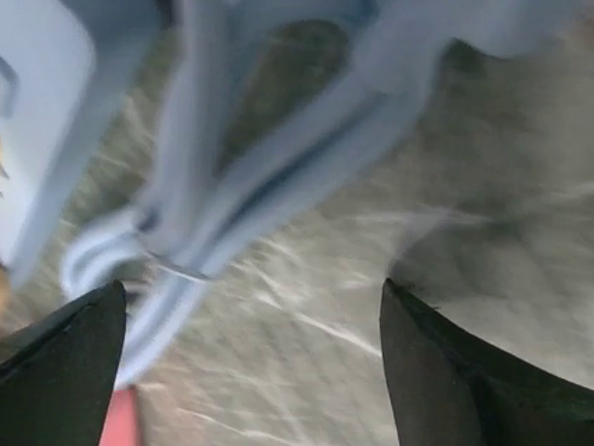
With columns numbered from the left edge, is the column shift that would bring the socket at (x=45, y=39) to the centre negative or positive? Positive
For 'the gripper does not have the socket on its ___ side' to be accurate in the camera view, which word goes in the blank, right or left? Right
